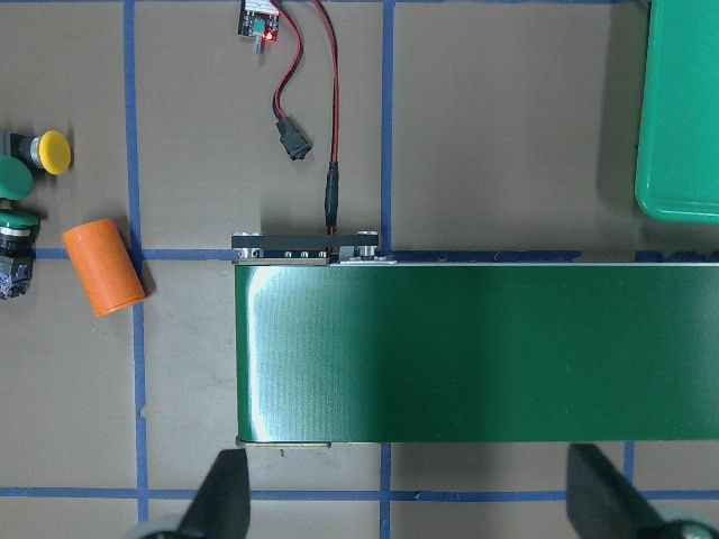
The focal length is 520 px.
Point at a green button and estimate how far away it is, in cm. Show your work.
Location: (16, 179)
Endpoints: (16, 160), (16, 199)
Apparent size = 199 - 160 = 39 px
Real size ≈ 3.5 cm
Depth = focal length × real size / apparent size = 520 × 3.5 / 39 = 46.7 cm
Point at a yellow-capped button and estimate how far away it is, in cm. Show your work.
Location: (53, 146)
Endpoints: (53, 130), (53, 174)
Apparent size = 174 - 130 = 44 px
Real size ≈ 3.9 cm
Depth = focal length × real size / apparent size = 520 × 3.9 / 44 = 46.1 cm
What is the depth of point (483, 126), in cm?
48.8
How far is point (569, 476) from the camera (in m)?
0.144
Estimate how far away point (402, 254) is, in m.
0.497
